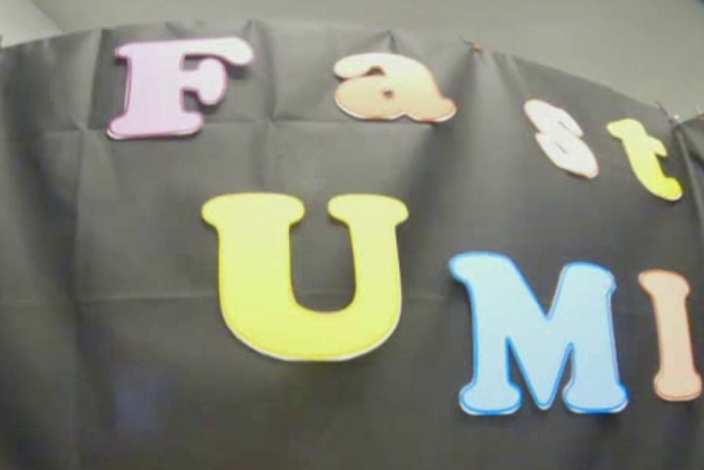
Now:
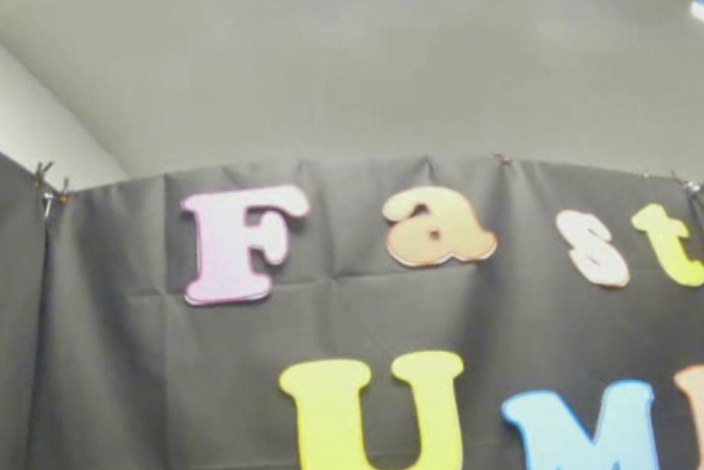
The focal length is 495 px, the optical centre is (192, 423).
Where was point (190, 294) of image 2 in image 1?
[113, 129]
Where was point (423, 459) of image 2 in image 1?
[357, 303]
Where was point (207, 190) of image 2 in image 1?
[145, 40]
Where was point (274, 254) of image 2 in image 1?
[209, 95]
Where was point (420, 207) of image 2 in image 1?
[375, 69]
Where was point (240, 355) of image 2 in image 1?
[161, 187]
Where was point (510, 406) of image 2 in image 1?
[458, 264]
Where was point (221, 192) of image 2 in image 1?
[160, 41]
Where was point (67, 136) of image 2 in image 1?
[19, 16]
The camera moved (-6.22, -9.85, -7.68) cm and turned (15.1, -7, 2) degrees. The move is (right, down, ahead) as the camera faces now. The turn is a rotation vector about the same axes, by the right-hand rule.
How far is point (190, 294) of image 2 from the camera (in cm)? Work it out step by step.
In image 1: (113, 129)
Lens distortion: too large to triangulate
Depth: about 105.2 cm
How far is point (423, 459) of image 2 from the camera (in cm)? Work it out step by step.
In image 1: (357, 303)
Lens distortion: too large to triangulate
Depth: about 82.5 cm
